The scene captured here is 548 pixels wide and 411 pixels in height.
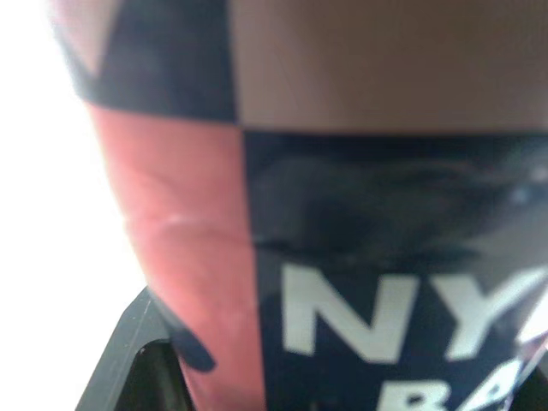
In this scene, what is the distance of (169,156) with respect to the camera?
0.152 ft

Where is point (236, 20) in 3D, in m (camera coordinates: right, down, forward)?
(-0.004, -0.021, 0.037)

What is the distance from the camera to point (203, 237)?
5.0 centimetres

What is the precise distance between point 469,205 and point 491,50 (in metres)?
0.02

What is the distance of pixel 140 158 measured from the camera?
0.05 metres

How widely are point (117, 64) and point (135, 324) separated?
4.9 cm

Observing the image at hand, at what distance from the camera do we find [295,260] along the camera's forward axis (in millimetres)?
48

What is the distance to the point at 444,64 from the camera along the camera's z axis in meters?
0.04

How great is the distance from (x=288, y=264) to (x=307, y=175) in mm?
14

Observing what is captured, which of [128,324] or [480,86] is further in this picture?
[128,324]

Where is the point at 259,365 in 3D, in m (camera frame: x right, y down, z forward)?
(-0.003, 0.028, 0.059)

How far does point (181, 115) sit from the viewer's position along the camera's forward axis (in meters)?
0.04

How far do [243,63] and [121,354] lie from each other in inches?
2.21

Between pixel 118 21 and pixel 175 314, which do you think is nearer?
pixel 118 21

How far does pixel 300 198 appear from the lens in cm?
4.5

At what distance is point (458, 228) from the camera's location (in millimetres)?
44

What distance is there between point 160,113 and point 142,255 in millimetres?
28

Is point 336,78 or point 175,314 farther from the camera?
point 175,314

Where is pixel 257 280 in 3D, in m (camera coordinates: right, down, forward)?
(-0.003, 0.011, 0.051)

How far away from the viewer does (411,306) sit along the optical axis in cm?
5.0
